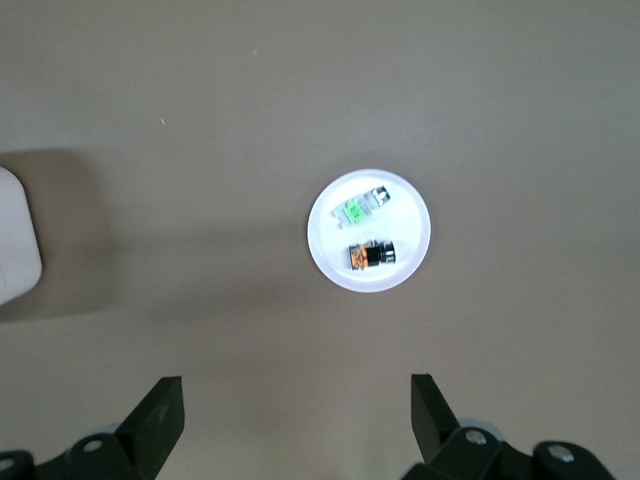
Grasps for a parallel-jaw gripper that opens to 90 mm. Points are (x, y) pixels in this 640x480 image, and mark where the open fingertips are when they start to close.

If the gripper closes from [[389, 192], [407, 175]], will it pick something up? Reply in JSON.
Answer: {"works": false, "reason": "slips"}

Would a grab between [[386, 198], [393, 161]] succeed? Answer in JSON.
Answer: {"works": false, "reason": "blocked"}

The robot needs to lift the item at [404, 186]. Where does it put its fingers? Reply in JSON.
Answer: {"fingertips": [[401, 201], [419, 185]]}

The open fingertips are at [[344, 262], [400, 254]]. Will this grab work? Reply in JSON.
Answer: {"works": true}

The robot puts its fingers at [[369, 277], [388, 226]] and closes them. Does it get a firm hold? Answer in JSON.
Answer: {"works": true}

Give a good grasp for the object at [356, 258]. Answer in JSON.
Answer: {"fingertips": [[368, 235], [374, 268]]}

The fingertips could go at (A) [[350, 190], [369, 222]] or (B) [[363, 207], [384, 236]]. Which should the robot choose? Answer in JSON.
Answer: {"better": "A", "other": "finger_hits_object"}

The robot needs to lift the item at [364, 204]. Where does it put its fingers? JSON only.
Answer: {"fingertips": [[350, 190], [371, 219]]}

